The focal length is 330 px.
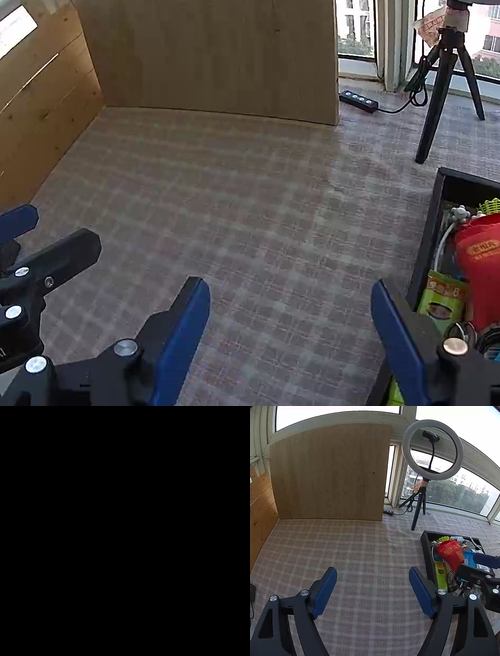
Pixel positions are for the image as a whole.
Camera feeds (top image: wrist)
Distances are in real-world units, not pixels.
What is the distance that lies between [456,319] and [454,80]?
41.7 centimetres

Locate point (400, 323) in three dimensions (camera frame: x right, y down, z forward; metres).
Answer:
(0.042, 0.035, 0.082)

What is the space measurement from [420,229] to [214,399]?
0.30 meters

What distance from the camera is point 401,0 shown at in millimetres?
369

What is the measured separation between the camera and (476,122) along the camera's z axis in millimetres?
417

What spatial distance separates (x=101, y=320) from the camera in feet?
1.28

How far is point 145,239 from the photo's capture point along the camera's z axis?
450 mm

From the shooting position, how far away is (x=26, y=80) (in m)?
0.55

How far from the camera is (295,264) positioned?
0.37m

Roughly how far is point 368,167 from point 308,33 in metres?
0.20

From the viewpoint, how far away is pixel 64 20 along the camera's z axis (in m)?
0.59

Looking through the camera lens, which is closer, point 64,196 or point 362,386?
point 362,386

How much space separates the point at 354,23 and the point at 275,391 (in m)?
0.56

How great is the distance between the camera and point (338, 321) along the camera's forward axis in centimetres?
32.0

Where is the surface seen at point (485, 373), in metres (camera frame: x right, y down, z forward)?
(0.055, 0.042, 0.056)

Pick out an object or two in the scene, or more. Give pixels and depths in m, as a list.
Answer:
- green snack packet (440, 300): 0.264 m
- black power strip (359, 101): 0.485 m
- shallow black rectangular tray (447, 184): 0.337 m
- tall light wooden board (208, 2): 0.430 m

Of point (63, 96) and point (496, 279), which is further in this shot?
point (63, 96)

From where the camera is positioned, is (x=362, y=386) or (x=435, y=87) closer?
(x=362, y=386)
